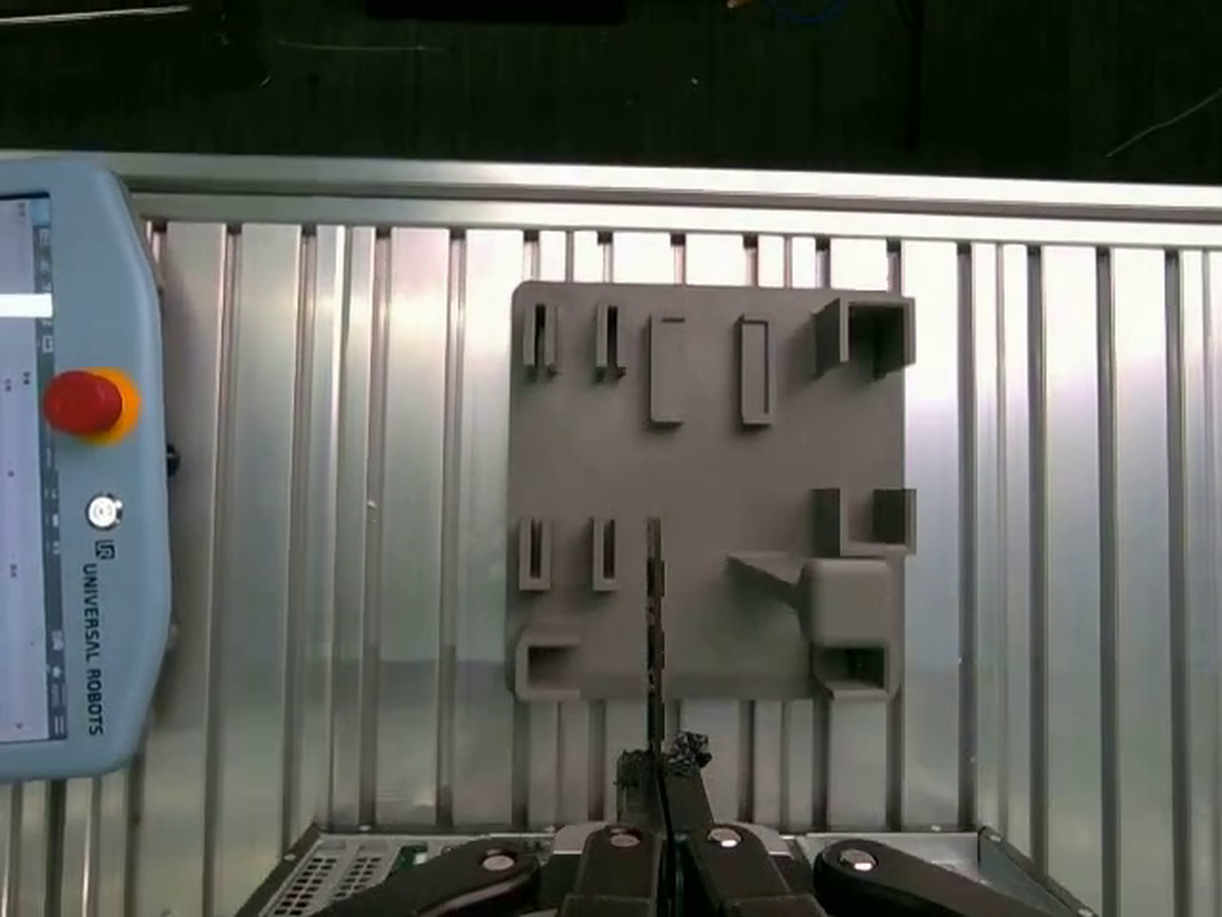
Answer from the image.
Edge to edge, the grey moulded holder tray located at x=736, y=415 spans 20.1 cm.
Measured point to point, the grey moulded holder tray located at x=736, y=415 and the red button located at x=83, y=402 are 30.8 cm apart.
